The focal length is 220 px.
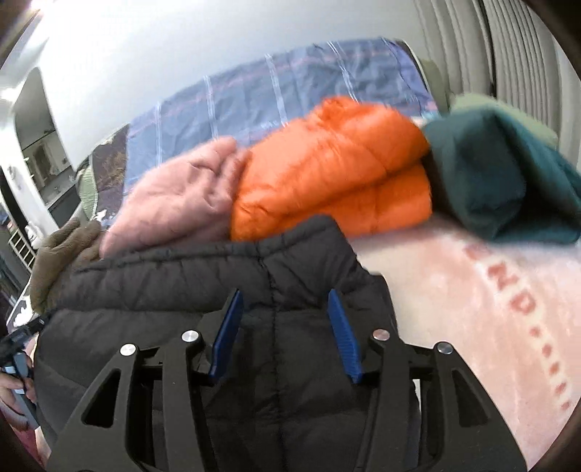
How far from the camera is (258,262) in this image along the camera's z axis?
183 mm

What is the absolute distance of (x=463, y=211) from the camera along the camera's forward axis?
0.170 m

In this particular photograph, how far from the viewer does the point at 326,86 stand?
2.679ft

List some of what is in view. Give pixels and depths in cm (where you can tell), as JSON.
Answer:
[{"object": "orange puffer", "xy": [334, 163], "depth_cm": 20.5}, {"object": "dark green garment", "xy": [508, 174]}]

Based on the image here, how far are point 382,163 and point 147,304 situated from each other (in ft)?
0.838

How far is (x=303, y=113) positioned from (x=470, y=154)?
830 millimetres

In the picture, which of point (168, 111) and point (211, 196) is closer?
point (211, 196)

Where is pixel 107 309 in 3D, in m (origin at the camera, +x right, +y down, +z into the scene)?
(-0.174, 0.070, 0.159)

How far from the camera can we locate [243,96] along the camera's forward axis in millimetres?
860

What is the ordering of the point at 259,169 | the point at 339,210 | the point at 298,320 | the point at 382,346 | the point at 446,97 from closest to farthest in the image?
the point at 382,346 → the point at 298,320 → the point at 339,210 → the point at 259,169 → the point at 446,97

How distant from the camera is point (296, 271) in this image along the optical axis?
0.169 metres

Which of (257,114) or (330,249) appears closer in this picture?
(330,249)

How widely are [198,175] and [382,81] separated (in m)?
0.952

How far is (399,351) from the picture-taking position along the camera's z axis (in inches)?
2.51

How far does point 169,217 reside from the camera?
248 mm

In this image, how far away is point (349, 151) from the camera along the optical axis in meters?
0.203

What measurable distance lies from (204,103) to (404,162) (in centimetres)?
100.5

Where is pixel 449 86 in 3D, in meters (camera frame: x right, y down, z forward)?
(0.917, -0.842, 0.793)
